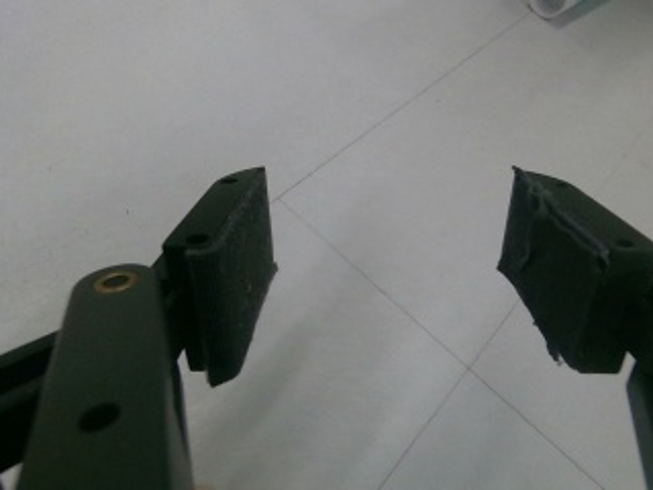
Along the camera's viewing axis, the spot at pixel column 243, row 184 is 10.2 centimetres out.
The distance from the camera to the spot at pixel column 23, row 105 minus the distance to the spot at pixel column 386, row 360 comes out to 3.6 centimetres.
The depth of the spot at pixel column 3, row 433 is 6.6 centimetres.
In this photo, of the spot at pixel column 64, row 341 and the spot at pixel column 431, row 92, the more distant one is the spot at pixel column 431, row 92.
